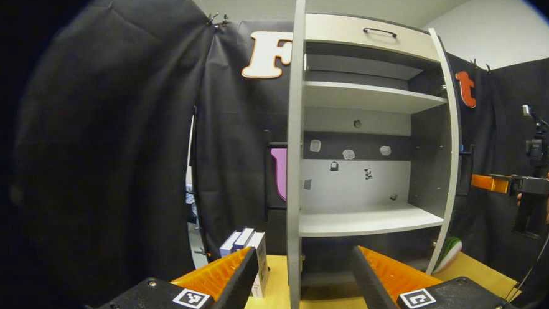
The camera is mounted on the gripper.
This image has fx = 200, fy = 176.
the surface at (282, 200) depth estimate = 85.3cm
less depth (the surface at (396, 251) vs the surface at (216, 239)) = The surface at (396, 251)
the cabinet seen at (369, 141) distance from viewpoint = 71.1cm
